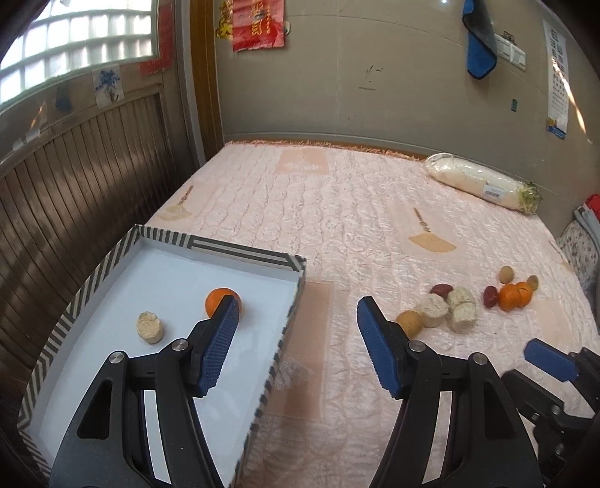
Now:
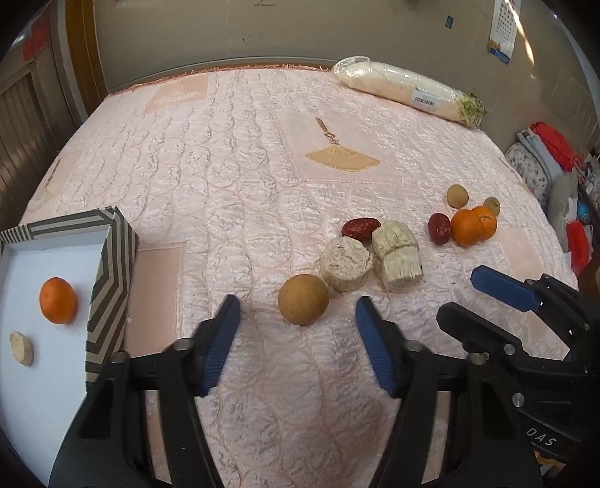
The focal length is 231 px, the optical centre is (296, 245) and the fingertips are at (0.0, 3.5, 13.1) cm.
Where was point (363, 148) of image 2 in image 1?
[445, 236]
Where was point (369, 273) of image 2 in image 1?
[444, 318]
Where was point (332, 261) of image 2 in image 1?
[426, 306]
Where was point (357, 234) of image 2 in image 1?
[439, 293]
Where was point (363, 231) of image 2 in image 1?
[443, 291]
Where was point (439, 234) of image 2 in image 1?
[489, 299]
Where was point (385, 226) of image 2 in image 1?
[456, 290]
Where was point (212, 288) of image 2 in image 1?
[352, 313]
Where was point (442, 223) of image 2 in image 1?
[492, 293]
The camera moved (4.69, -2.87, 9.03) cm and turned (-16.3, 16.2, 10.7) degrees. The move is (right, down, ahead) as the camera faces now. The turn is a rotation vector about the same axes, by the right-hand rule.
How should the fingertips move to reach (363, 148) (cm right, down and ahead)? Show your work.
Same point in image 1: (445, 236)
Lens distortion: too large to triangulate
Depth ≈ 22.8 cm
Right of the camera ≈ 7.2 cm
Down from the camera ≈ -10.6 cm
Offset = (right, down, depth) − fingertips = (7.2, -10.6, 22.8) − (0.0, 3.5, 13.1) = (7.2, -14.1, 9.7) cm
Between the fingers? no
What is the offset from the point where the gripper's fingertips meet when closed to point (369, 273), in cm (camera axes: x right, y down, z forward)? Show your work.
Same point in image 1: (444, 318)
Lens distortion: too large to triangulate
Depth ≈ 13.6 cm
Right of the camera ≈ 4.5 cm
Down from the camera ≈ 1.7 cm
Offset = (right, down, depth) − fingertips = (4.5, 1.7, 13.6) − (0.0, 3.5, 13.1) = (4.5, -1.8, 0.5) cm
Between the fingers? maybe
